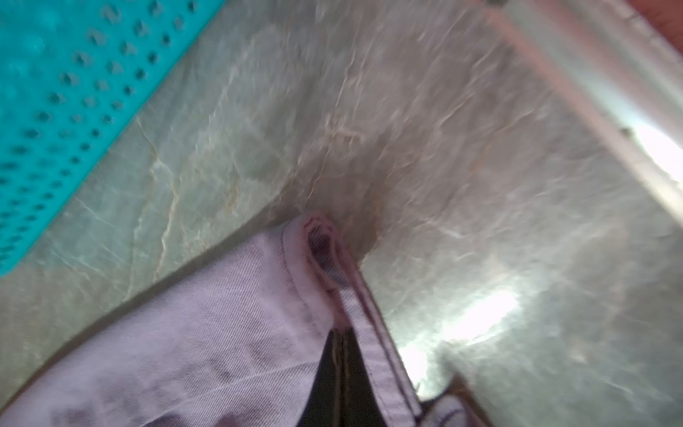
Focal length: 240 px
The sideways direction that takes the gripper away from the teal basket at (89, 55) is right.
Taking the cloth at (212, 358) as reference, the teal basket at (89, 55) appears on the left side in the photo.
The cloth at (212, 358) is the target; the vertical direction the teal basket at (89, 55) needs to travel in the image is down.
